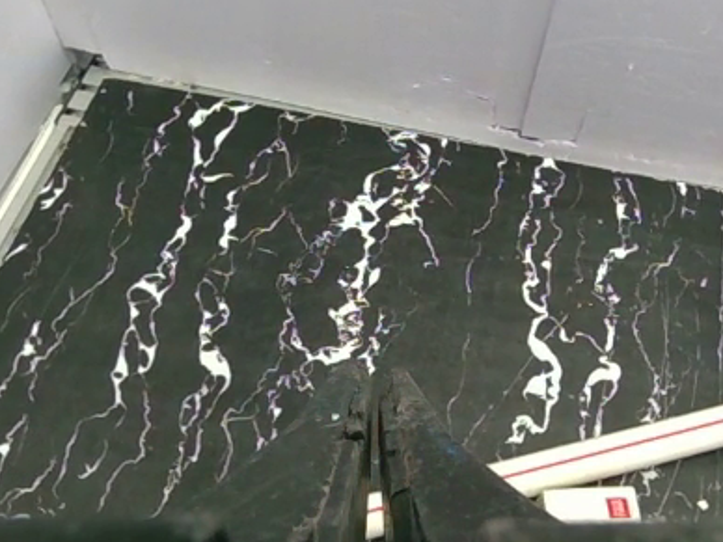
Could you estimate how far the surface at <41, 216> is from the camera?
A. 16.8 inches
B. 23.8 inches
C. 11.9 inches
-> B. 23.8 inches
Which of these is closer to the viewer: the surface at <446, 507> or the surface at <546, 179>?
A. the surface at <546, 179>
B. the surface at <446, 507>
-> B. the surface at <446, 507>
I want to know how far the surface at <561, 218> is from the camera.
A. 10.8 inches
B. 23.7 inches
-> B. 23.7 inches
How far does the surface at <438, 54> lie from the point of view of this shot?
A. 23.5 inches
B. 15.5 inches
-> A. 23.5 inches
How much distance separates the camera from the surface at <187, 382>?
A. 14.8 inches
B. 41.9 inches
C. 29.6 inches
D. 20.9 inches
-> D. 20.9 inches
